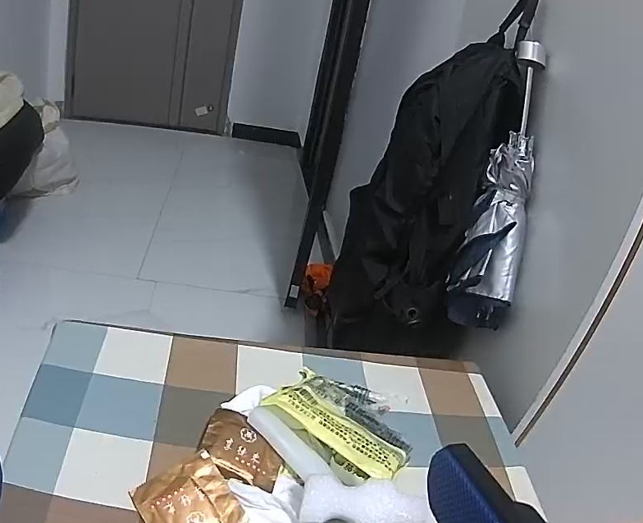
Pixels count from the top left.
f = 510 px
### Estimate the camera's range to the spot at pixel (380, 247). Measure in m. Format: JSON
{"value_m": 0.610}

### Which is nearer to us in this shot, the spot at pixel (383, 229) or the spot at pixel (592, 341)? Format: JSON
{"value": "spot at pixel (592, 341)"}

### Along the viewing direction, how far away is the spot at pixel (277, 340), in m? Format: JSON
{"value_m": 1.172}

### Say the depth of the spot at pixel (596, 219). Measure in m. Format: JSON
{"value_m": 0.447}

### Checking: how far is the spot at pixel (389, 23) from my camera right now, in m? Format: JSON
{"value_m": 1.150}

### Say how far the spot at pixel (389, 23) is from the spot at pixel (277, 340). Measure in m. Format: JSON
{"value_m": 0.821}

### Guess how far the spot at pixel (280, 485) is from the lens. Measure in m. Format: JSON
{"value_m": 0.342}

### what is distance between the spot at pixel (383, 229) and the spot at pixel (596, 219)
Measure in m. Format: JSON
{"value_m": 0.252}

